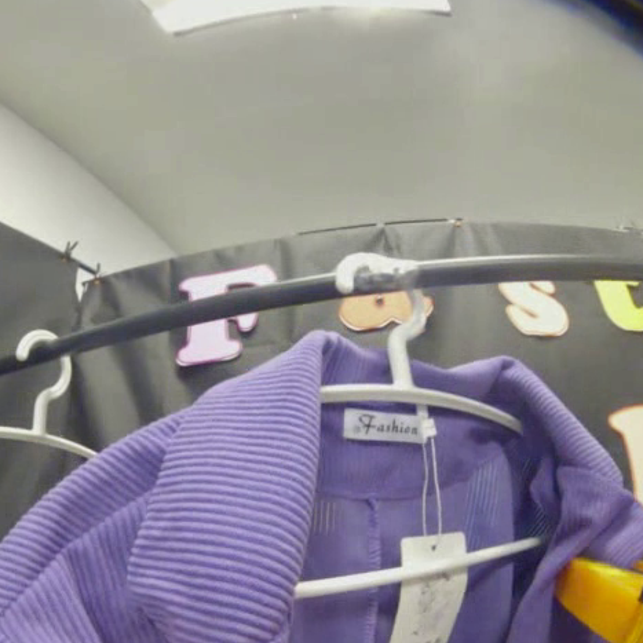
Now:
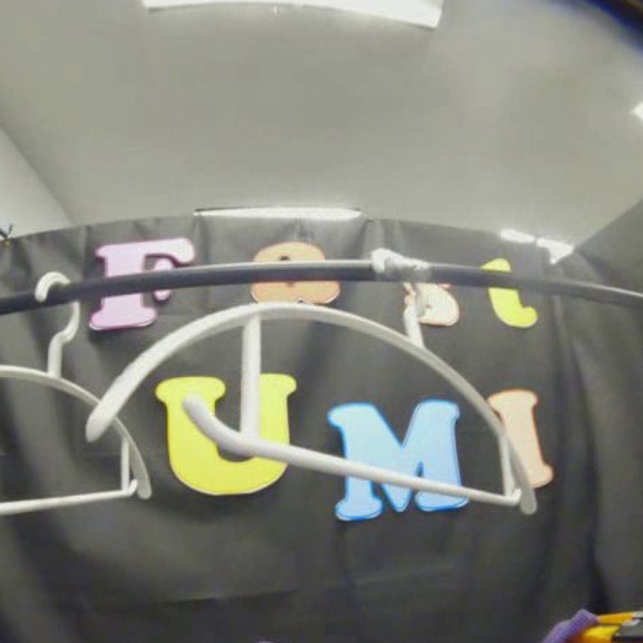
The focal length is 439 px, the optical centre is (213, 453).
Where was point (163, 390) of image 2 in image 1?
hidden
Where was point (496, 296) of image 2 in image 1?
[606, 297]
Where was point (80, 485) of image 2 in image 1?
hidden
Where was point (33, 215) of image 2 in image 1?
[129, 252]
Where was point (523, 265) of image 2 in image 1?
[622, 259]
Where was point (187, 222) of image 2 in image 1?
[269, 247]
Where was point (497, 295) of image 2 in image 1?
[606, 296]
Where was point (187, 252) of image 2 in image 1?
[269, 279]
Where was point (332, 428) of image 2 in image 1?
hidden
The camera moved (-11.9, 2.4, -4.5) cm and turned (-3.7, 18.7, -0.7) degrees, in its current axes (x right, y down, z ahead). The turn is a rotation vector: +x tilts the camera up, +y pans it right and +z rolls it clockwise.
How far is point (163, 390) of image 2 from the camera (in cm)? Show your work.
Same point in image 1: hidden, so can't triangulate
Estimated depth ≈ 104.3 cm
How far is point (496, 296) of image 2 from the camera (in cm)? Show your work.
Same point in image 1: (606, 297)
Lens distortion: too large to triangulate
Estimated depth ≈ 106.6 cm
